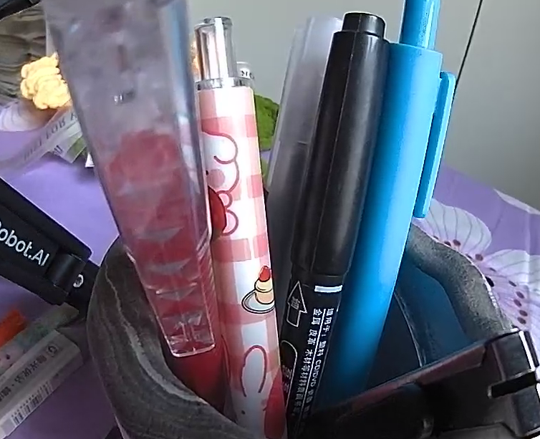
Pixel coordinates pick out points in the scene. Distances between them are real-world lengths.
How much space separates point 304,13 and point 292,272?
2.110ft

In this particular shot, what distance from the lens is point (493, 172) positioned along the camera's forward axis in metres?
0.603

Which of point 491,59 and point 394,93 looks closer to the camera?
point 394,93

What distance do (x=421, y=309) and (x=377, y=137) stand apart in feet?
0.115

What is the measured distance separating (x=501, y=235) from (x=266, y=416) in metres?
0.318

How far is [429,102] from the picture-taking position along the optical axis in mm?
73

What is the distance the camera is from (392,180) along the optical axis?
7.7cm

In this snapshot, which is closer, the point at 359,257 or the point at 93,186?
the point at 359,257

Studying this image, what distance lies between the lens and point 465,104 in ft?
1.922

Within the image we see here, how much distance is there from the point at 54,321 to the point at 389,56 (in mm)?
162

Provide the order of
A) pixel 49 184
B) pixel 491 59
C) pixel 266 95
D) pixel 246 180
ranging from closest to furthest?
pixel 246 180 → pixel 49 184 → pixel 491 59 → pixel 266 95

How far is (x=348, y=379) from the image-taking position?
88 mm

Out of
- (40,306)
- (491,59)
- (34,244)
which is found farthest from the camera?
(491,59)

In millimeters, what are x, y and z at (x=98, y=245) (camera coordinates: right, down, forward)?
(-93, 12, 228)

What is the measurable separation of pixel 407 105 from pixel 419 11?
18mm

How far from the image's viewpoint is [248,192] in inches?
2.63

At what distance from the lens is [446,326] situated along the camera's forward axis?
0.249 feet

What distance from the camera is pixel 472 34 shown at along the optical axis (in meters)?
0.541

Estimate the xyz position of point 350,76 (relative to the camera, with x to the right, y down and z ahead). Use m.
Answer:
(0.013, -0.025, 0.073)

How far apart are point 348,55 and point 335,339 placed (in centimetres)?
5.6

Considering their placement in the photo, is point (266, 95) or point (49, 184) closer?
point (49, 184)

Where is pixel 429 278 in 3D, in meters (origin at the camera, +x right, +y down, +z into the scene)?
(0.031, 0.011, 0.082)

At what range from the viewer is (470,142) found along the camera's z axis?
0.604 meters
